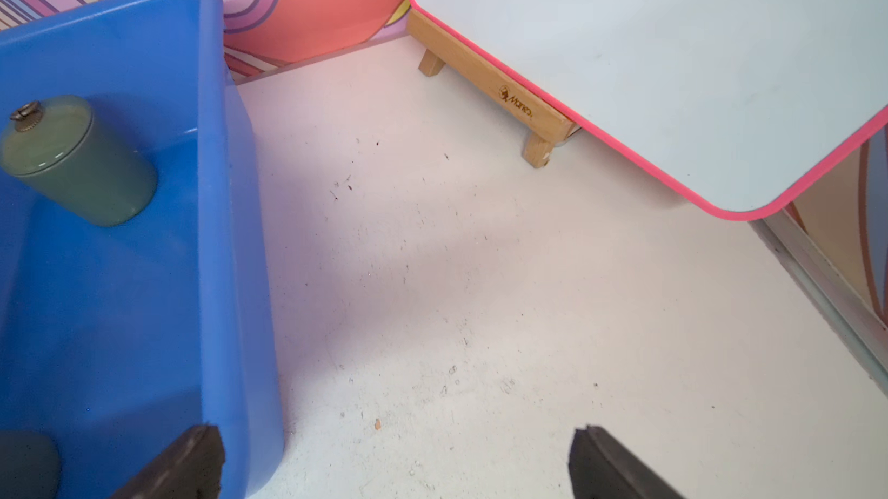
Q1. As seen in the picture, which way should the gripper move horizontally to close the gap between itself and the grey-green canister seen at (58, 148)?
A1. left

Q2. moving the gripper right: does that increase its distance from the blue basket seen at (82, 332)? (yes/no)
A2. yes

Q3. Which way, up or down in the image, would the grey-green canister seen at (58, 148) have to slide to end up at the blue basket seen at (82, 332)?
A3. down

